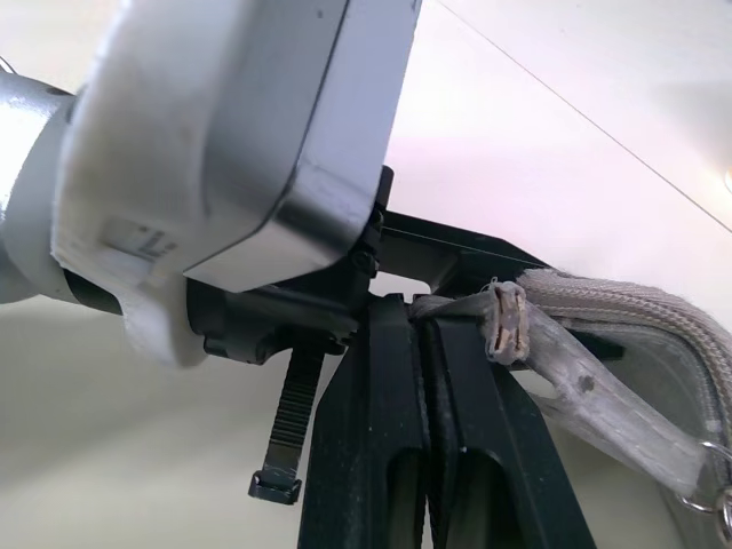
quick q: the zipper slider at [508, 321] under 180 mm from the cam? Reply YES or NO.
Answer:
YES.
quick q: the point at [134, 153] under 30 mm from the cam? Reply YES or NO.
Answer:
NO.
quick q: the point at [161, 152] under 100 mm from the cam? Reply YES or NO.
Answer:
YES.
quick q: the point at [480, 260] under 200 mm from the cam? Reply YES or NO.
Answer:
YES.
